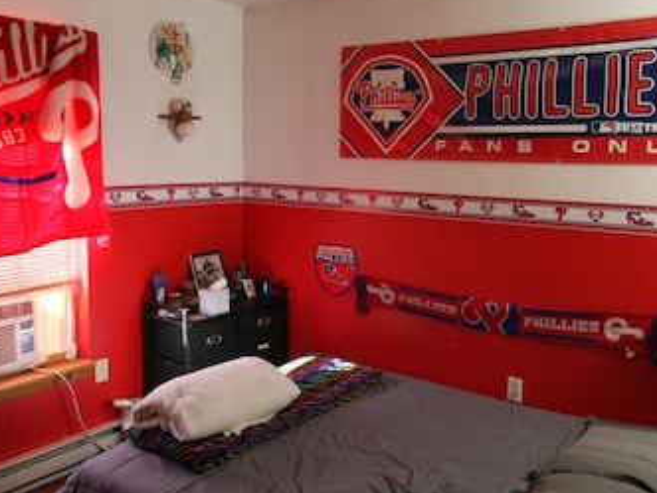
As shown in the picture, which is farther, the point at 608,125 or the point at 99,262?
the point at 99,262

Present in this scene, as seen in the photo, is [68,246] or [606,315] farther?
[68,246]

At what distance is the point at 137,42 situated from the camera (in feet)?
11.6

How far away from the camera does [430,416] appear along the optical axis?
9.40 ft

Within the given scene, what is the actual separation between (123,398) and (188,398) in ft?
4.12

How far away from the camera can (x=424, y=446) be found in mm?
2591

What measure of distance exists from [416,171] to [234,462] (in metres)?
1.78

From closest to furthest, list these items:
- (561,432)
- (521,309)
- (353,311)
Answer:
(561,432)
(521,309)
(353,311)

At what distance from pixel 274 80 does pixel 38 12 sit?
1.39 metres

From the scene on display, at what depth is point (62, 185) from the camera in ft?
10.5

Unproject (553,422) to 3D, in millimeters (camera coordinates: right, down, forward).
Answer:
(960, 745, 2774)

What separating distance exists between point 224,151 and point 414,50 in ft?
4.63

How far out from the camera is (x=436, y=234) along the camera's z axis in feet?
11.3

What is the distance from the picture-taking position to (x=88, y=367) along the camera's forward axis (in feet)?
11.4

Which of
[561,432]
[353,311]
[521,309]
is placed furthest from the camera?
[353,311]

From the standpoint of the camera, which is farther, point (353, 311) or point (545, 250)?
point (353, 311)

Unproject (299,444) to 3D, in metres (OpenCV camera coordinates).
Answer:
(-0.11, 0.77, 2.61)

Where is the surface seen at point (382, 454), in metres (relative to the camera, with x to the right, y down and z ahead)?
(0.21, 0.79, 2.53)

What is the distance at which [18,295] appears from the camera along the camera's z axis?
3.26 m

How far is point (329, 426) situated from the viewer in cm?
276

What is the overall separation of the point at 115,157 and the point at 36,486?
1.68m

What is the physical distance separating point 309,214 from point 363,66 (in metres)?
0.95

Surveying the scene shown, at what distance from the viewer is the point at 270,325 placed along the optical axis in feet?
13.2
